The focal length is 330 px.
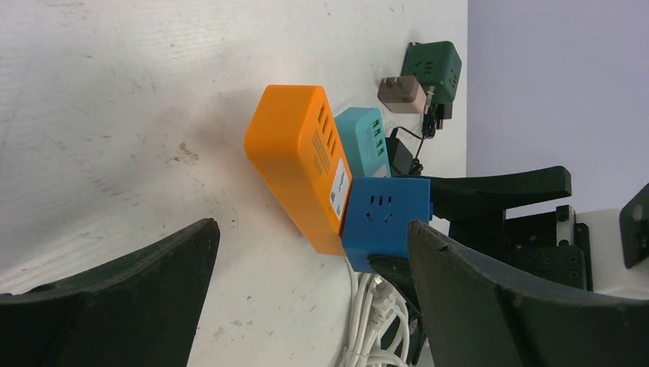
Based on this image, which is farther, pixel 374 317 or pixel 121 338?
pixel 374 317

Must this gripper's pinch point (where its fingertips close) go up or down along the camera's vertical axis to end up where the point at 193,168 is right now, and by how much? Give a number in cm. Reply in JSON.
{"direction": "up", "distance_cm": 2.9}

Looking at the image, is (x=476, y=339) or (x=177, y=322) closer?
(x=476, y=339)

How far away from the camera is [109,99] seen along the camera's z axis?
0.563ft

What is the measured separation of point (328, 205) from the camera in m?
0.209

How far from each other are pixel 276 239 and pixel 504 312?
229 mm

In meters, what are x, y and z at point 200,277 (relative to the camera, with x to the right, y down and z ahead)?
(-0.047, 0.035, 0.127)

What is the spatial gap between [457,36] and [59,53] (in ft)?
1.865

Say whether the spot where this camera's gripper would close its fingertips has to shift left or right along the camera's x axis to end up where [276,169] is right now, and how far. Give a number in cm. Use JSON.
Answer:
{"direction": "left", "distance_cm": 1.9}

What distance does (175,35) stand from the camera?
0.636 feet

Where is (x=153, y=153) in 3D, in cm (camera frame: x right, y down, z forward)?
(-9.9, -2.0, 19.3)

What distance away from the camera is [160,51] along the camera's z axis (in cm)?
18.8

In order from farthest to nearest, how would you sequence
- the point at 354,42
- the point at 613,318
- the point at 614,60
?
1. the point at 614,60
2. the point at 354,42
3. the point at 613,318

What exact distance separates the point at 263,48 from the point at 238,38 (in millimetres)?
23

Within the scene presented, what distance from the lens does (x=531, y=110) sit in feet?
2.127

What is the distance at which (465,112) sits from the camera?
25.22 inches

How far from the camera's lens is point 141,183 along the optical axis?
0.190m

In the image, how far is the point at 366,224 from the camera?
0.768 ft

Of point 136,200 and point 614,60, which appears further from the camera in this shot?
point 614,60

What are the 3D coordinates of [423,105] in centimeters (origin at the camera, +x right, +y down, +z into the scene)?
(11.8, -9.6, 38.5)

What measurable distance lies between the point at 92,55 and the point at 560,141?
2.458ft

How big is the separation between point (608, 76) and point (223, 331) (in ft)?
2.320

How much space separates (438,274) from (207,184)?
16.7cm

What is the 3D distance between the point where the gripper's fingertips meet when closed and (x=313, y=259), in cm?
18.6

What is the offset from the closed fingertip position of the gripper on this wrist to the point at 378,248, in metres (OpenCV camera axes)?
(0.043, 0.024, 0.076)

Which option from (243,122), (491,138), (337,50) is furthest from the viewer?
(491,138)

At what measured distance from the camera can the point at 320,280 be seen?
34.0cm
